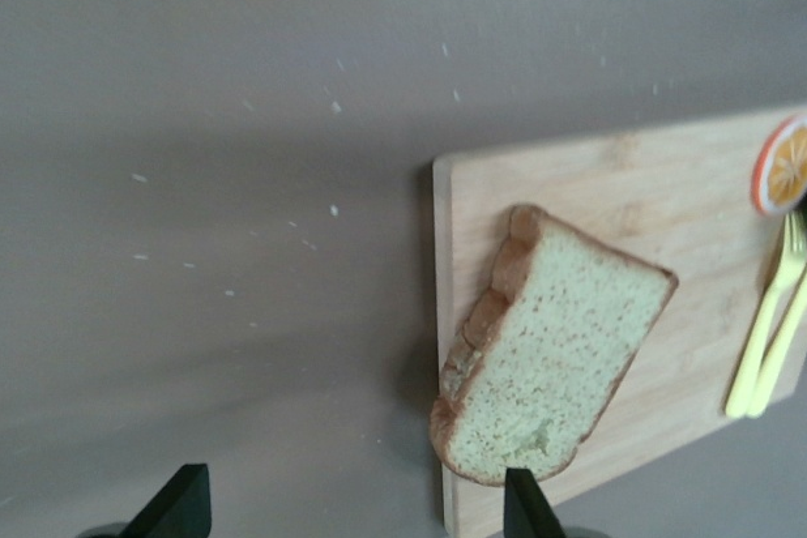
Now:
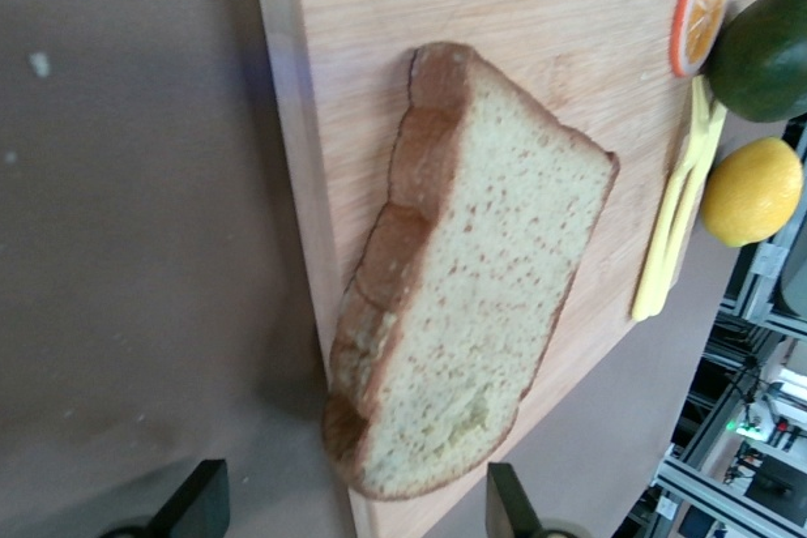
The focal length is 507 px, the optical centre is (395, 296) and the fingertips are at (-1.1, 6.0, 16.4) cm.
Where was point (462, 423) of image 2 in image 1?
[529, 445]
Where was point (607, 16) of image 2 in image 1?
[676, 178]
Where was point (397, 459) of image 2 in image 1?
[473, 449]
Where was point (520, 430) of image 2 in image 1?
[590, 476]
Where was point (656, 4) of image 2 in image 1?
[729, 167]
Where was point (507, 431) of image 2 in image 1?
[566, 464]
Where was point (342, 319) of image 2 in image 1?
[451, 350]
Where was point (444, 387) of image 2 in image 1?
[512, 409]
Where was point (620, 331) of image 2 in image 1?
[711, 422]
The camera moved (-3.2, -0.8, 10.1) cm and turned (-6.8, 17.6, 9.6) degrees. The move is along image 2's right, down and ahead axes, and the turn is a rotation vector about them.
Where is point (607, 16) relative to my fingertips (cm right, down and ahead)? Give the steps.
Same point in image 1: (676, 178)
Lens distortion: small
Corrected for the turn = (676, 178) rotated by (6.8, -17.6, -9.6) degrees = (478, 98)
Parallax in x = 478 − 607 = -129 px
Pixels from centre = 478 − 395 = 83 px
Depth = (focal length × move right − pixels from centre × move ahead) / parallax = (507 × (-3.2) − 83 × 10.1) / (-129) = (-1622.4 − 838.3) / (-129) = -2460.7 / (-129) = 19.1 cm
Right of the camera ≈ 8.1 cm
Down from the camera ≈ -10.7 cm
Offset = (right, down, depth) − fingertips = (8.1, -10.7, 19.1) − (-1.1, 6.0, 16.4) = (9.2, -16.7, 2.7) cm
Would the fingertips close on that exact spot? no
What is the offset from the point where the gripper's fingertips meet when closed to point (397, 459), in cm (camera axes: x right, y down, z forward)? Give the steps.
Same point in image 1: (473, 449)
Lens distortion: small
Corrected for the turn = (473, 449) rotated by (6.8, -17.6, -9.6) degrees = (335, 383)
Parallax in y = 383 − 459 = -76 px
Pixels from centre = 383 − 296 = 87 px
Depth = (focal length × move down − pixels from centre × move ahead) / parallax = (507 × (-0.8) − 87 × 10.1) / (-76) = (-405.6 − 878.7) / (-76) = -1284.3 / (-76) = 16.9 cm
Right of the camera = (x − centre x) × depth / focal length = (397 − 395) × 16.9 / 507 = 0.1 cm
Down from the camera = (y − centre y) × depth / focal length = (459 − 296) × 16.9 / 507 = 5.4 cm
Offset = (right, down, depth) − fingertips = (0.1, 5.4, 16.9) − (-1.1, 6.0, 16.4) = (1.2, -0.6, 0.5) cm
Would the fingertips close on that exact spot? yes
